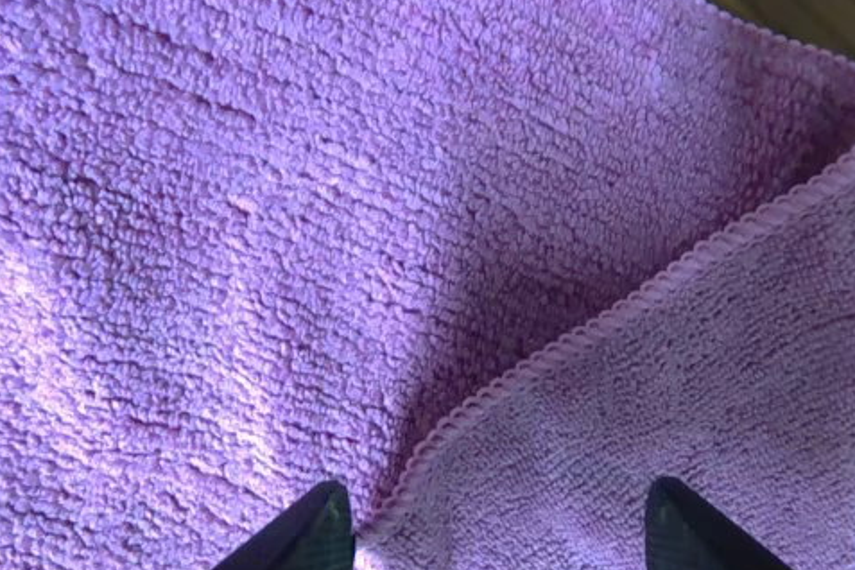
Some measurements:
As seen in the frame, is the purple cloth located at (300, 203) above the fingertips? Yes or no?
Yes.
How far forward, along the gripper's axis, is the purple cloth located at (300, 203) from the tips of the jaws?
I'd say 0.035 m.
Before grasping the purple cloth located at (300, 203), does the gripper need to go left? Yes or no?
yes
